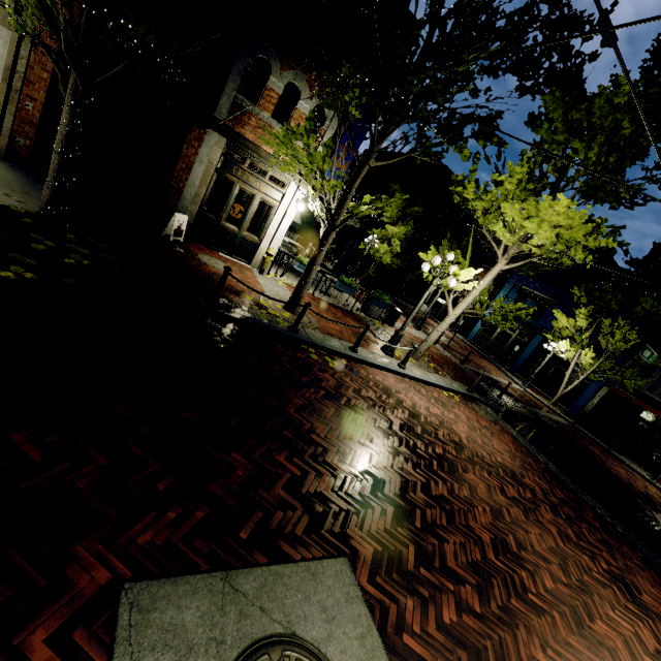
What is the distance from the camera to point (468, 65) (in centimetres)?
577

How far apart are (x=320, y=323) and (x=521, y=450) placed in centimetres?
701

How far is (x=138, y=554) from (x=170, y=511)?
16.2 inches

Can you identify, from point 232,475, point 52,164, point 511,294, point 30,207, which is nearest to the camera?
point 232,475

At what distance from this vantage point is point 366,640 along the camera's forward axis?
9.10ft

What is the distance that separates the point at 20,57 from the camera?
7.21 metres

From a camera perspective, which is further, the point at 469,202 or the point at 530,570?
the point at 469,202

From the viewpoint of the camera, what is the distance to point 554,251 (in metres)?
8.83

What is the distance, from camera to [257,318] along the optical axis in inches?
299

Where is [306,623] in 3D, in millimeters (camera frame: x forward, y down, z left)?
(2652, 2350, 195)

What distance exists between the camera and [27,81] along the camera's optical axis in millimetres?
7523

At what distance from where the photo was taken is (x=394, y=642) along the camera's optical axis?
9.51 ft

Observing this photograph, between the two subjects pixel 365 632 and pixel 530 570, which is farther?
pixel 530 570

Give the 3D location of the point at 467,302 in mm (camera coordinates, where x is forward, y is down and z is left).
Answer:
(11258, -967, -4661)

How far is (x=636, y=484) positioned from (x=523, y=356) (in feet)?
43.9

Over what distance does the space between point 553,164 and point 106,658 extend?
11.7 meters

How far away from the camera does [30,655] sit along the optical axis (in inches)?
71.2

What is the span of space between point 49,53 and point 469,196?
366 inches

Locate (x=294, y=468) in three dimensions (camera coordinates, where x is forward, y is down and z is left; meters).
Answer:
(4.15, 1.73, 0.45)

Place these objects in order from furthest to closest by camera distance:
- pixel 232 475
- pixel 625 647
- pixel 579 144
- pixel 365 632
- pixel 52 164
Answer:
pixel 579 144
pixel 52 164
pixel 625 647
pixel 232 475
pixel 365 632

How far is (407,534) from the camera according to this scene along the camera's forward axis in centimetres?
417

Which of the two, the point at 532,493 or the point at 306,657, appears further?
the point at 532,493

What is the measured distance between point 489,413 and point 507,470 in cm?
397
